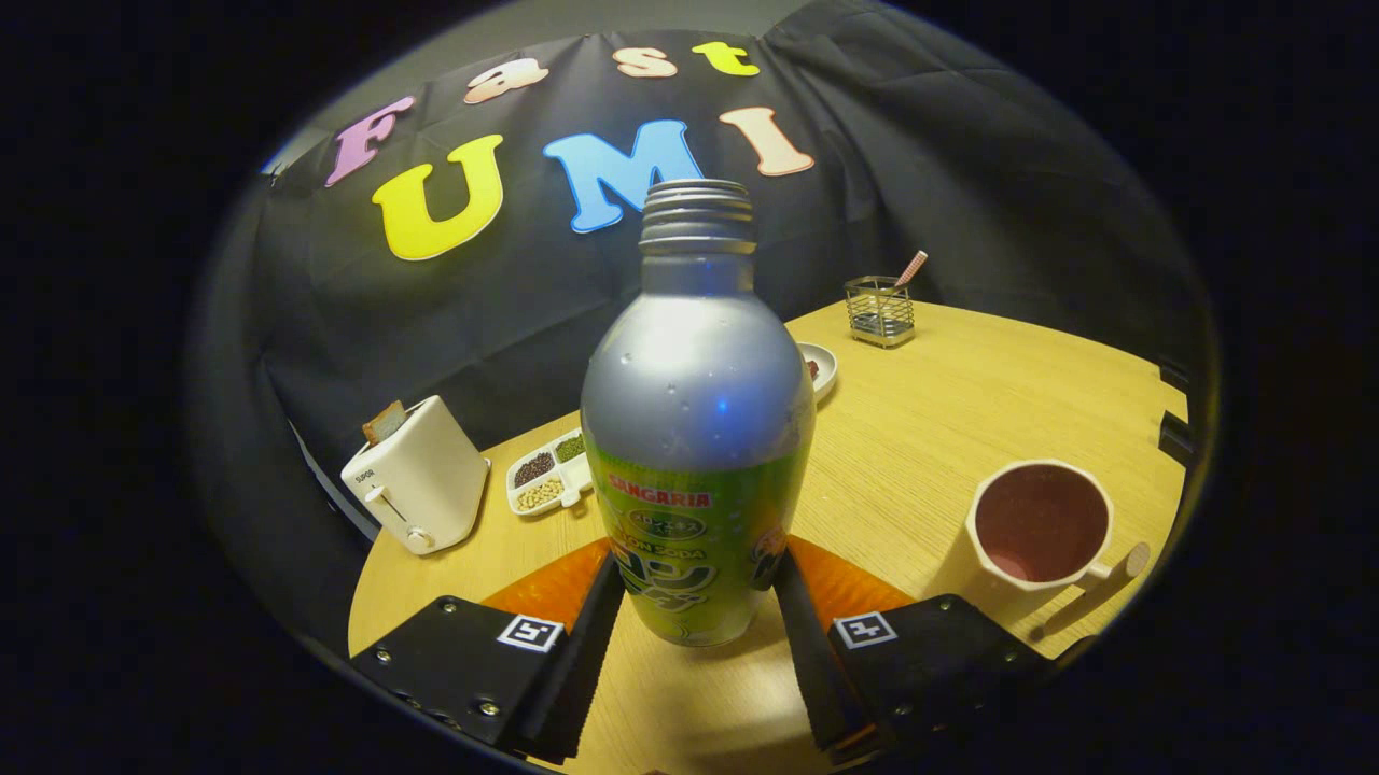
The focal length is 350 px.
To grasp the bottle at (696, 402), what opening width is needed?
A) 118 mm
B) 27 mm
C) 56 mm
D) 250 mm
C)
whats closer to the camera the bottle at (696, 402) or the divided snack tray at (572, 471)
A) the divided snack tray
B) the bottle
B)
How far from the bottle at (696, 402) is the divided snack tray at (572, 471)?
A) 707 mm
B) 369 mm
B)
